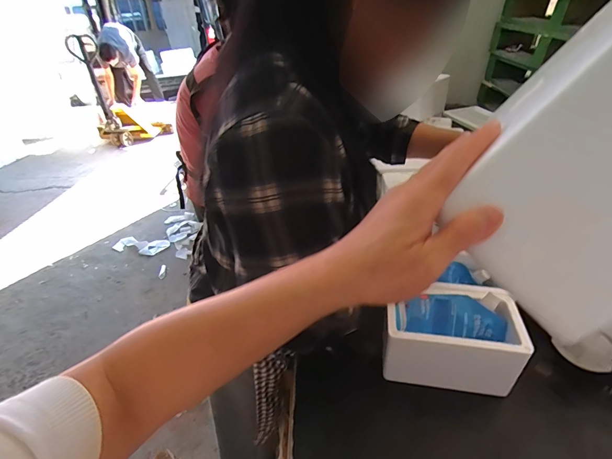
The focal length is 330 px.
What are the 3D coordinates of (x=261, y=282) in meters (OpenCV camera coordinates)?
(-0.035, 0.041, 0.262)

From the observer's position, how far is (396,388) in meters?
0.614

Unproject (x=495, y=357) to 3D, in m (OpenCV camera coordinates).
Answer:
(0.311, 0.211, 0.546)

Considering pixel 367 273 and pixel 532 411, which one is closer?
pixel 367 273

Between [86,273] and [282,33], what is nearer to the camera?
[282,33]

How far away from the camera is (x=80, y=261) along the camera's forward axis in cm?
218.7

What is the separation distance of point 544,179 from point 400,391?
0.516 meters

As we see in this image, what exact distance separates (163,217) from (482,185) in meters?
2.647

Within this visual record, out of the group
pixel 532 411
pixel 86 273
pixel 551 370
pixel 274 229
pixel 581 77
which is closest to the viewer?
pixel 581 77

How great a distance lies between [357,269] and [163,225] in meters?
2.503

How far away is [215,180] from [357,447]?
491mm

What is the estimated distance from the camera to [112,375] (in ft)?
0.851

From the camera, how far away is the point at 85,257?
87.73 inches

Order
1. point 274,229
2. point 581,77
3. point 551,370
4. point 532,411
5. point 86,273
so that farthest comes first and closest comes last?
point 86,273
point 551,370
point 532,411
point 274,229
point 581,77

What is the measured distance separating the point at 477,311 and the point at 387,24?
0.489 metres

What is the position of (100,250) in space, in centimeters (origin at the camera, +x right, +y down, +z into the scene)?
(-140.2, 14.5, 227.1)

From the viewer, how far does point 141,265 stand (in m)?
2.139

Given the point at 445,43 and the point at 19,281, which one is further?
the point at 19,281

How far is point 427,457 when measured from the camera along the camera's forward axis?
0.543 metres

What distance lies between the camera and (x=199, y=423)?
1347mm

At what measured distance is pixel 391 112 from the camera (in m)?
0.425

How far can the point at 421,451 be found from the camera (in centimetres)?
54.9

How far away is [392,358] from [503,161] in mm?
473
